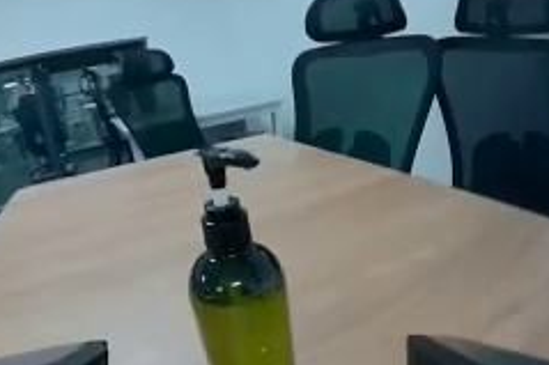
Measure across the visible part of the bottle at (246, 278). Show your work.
Real span ≈ 4.8 cm
Opposite edges: (188, 292), (282, 270)
Span in pixels = sqrt((282 - 188)^2 + (292 - 270)^2) = 97 px
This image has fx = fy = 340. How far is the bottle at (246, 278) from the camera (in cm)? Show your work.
Depth = focal length * real span / span in pixels = 340 * 4.8 / 97 = 16.8 cm
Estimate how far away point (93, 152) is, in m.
2.48
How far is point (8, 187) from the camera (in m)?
2.22
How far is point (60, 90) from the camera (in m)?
2.22
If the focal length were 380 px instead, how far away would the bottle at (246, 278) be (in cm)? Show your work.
Depth = focal length * real span / span in pixels = 380 * 4.8 / 97 = 18.8 cm
